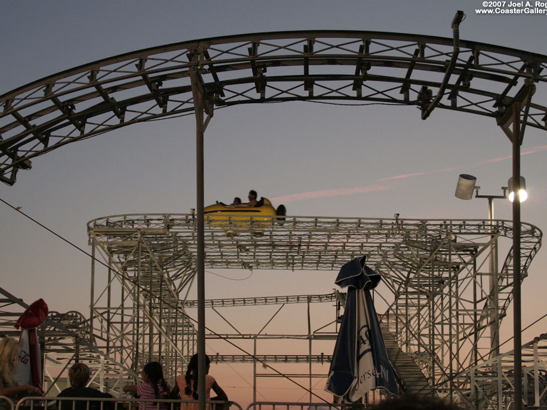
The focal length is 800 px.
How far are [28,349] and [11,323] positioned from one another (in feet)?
26.8

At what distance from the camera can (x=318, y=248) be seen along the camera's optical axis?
1128 inches

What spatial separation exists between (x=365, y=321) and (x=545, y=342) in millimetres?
12808

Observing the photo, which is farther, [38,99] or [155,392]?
[38,99]

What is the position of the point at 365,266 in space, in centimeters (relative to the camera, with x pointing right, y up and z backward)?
(132, -89, -1151)

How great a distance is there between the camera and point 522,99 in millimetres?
10286

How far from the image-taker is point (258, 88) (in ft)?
48.0

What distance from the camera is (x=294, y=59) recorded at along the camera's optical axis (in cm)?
1428

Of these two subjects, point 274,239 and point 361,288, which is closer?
point 361,288

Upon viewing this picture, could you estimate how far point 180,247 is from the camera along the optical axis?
28389mm

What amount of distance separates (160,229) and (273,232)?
3778mm

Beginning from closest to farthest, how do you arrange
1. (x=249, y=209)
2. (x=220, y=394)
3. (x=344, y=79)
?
(x=220, y=394) → (x=344, y=79) → (x=249, y=209)

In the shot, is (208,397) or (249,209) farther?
(249,209)

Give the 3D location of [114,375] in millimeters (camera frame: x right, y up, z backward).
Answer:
(-5676, -6094, -28508)

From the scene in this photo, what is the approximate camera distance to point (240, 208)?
24940 mm

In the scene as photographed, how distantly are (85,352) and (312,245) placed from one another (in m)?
8.38

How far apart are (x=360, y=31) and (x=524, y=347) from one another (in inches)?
421

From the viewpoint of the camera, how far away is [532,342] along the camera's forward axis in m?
19.8

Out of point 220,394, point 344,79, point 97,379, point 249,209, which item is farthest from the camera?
point 97,379

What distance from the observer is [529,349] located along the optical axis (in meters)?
21.2

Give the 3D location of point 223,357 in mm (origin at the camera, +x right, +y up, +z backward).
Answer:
(-2429, -7329, -38404)

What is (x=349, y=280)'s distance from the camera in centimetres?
1129

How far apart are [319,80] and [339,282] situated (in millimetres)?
4671
